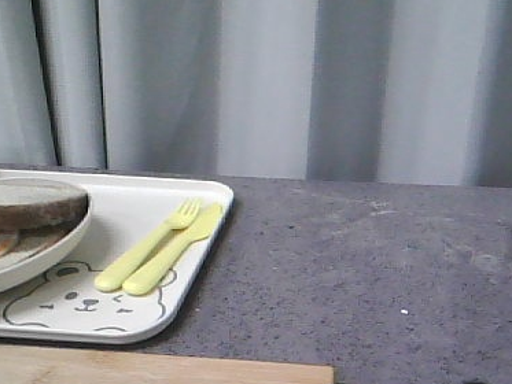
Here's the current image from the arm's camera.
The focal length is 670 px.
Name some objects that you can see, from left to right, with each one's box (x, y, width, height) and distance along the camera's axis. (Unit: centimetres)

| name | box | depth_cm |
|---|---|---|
| yellow fork | [95, 199, 105, 93] | 52.2 |
| yellow knife | [122, 204, 102, 92] | 52.3 |

